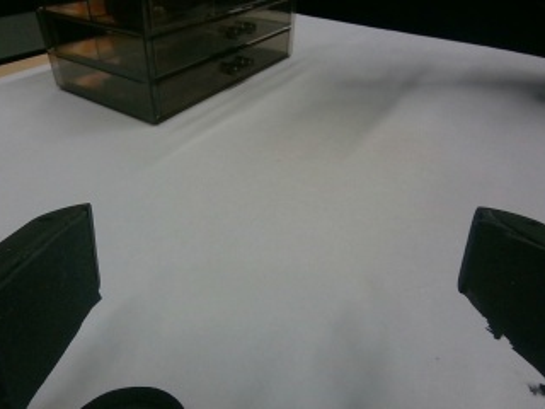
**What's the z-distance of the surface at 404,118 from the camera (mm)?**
337 mm.

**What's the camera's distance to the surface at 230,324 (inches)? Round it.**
6 in.

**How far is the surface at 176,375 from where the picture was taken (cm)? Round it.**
14 cm.

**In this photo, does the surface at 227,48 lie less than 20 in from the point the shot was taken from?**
Yep.

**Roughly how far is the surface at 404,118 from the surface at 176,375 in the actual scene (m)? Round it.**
0.29 m.

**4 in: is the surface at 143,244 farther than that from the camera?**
Yep.

